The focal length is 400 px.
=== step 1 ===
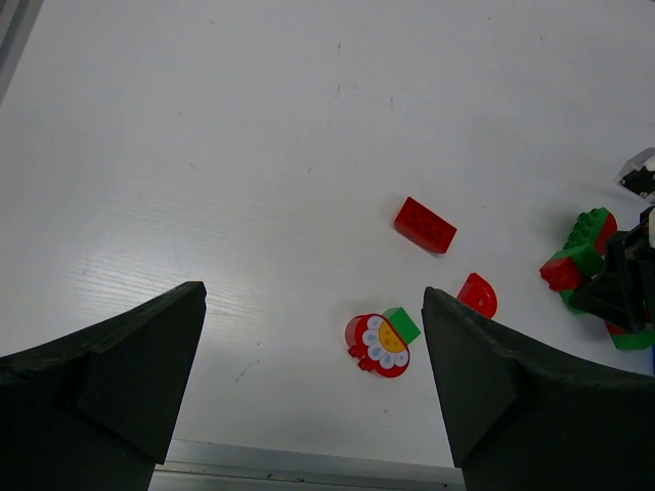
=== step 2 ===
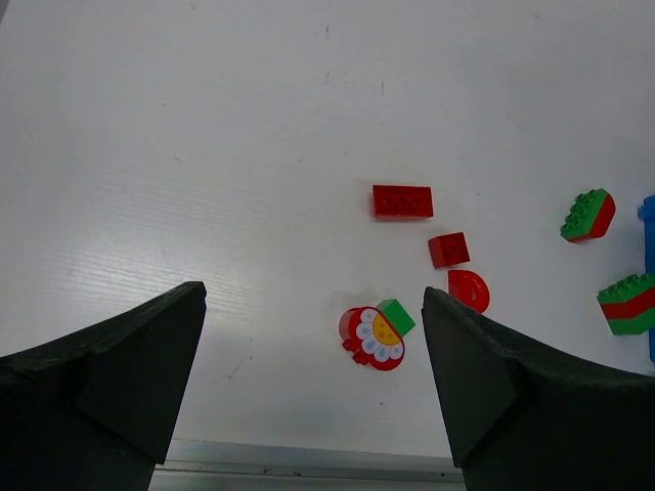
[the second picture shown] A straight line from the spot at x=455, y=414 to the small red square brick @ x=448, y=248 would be 31.4 centimeters long.
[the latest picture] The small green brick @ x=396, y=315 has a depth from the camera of 37.0 centimeters.
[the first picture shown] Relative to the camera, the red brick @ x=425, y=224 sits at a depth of 42.0 centimeters.
